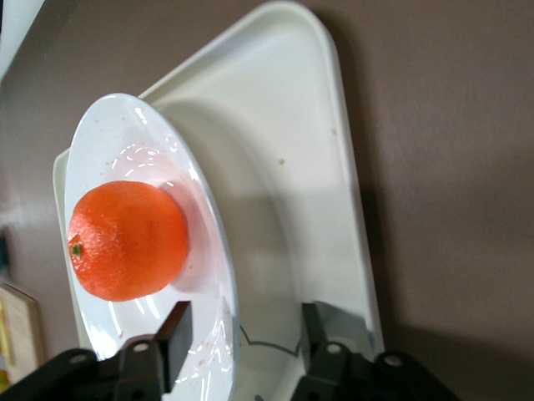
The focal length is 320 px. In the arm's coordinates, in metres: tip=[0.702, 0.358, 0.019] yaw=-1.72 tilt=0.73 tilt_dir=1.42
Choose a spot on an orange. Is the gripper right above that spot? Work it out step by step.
Orange: at (128, 241)
Going straight down, the gripper lands at: (265, 310)
Offset right in the picture ≈ -0.056 m
Offset up in the picture ≈ 0.038 m
Picture right, in the arm's axes = (cos(yaw), sin(yaw)) = (cos(-1.72), sin(-1.72)) = (-0.149, -0.989)
Picture up, in the arm's axes = (-sin(yaw), cos(yaw)) = (0.989, -0.149)
Move = offset right × picture right + offset up × picture up = -0.056 × (-0.149, -0.989) + 0.038 × (0.989, -0.149) = (0.046, 0.050) m
New position = tip + move = (0.702, 0.358) + (0.046, 0.050) = (0.748, 0.408) m
Distance to move = √(0.046² + 0.050²) = 0.068 m
Lined up (within 0.02 m)? 0.068 ≥ 0.02, so no
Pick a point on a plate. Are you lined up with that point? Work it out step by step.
Plate: at (117, 142)
Going straight down, the gripper lands at: (265, 310)
Offset right in the picture ≈ -0.107 m
Offset up in the picture ≈ 0.094 m
Picture right, in the arm's axes = (cos(yaw), sin(yaw)) = (cos(-1.72), sin(-1.72)) = (-0.149, -0.989)
Picture up, in the arm's axes = (-sin(yaw), cos(yaw)) = (0.989, -0.149)
Move = offset right × picture right + offset up × picture up = -0.107 × (-0.149, -0.989) + 0.094 × (0.989, -0.149) = (0.109, 0.092) m
New position = tip + move = (0.702, 0.358) + (0.109, 0.092) = (0.811, 0.450) m
Distance to move = √(0.109² + 0.092²) = 0.143 m
Lined up (within 0.02 m)? 0.143 ≥ 0.02, so no
